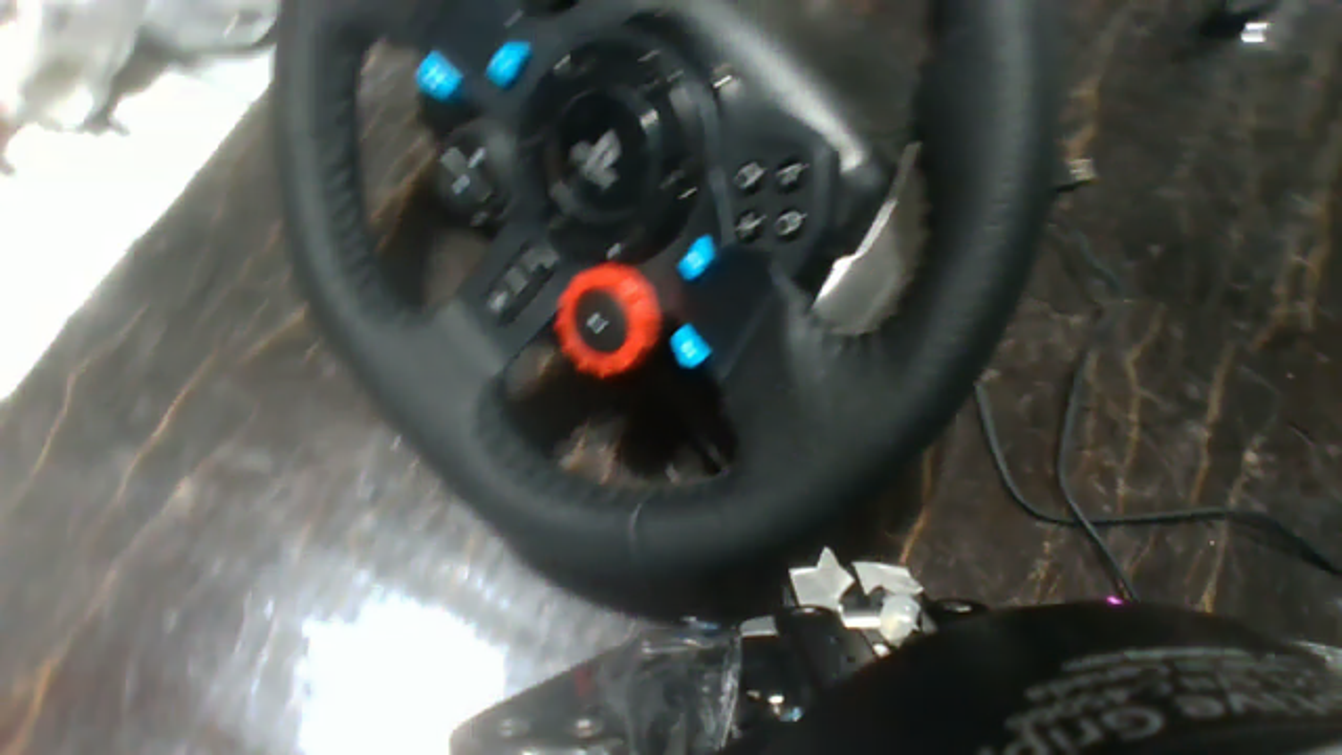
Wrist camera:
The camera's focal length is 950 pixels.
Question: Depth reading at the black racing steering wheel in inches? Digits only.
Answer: 11.8

